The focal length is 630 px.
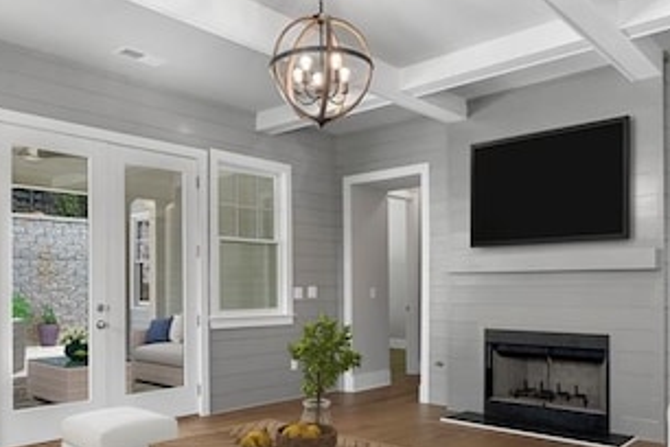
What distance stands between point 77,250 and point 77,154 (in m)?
0.73

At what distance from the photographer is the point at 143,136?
17.2ft

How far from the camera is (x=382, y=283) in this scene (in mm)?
7390

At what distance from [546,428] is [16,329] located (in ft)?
13.5

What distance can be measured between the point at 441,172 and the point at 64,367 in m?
3.90

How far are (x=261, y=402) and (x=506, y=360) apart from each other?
2.34m

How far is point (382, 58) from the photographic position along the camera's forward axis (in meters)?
4.97

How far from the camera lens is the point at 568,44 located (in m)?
4.32

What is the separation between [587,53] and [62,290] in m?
4.22

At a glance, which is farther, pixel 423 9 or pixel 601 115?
pixel 601 115

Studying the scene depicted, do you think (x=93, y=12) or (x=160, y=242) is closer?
(x=93, y=12)

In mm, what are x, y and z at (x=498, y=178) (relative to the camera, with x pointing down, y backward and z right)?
(-364, -5720, 1417)

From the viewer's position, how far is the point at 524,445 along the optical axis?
455 cm

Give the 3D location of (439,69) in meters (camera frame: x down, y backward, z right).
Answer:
(-1.13, -4.96, 0.77)

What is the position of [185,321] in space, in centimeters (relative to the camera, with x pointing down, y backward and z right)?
(88, -548, -133)

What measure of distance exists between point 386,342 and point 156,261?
3189 millimetres

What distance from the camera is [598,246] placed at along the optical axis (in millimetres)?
5158

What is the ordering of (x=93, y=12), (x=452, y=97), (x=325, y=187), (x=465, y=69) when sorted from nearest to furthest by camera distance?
(x=93, y=12)
(x=465, y=69)
(x=452, y=97)
(x=325, y=187)

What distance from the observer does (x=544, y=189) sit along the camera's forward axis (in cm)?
545

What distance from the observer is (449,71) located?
489 centimetres

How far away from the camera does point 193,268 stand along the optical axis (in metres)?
5.58

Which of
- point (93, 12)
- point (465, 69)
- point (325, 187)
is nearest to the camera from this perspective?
point (93, 12)
